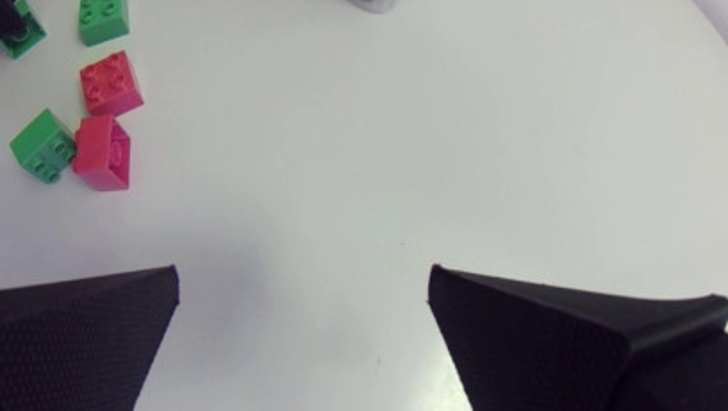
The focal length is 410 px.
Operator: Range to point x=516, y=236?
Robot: 23.3 cm
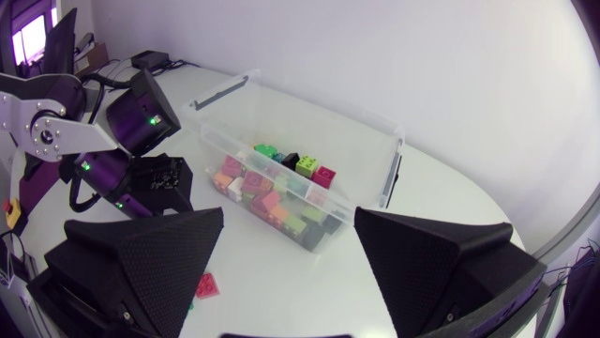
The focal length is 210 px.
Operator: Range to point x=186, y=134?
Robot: 48.4 cm
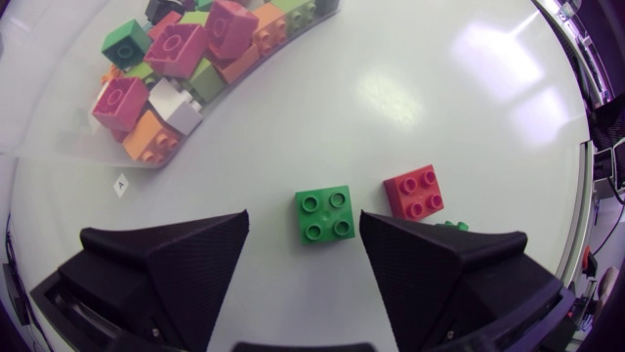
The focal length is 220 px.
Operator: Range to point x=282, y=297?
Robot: 13.1 cm
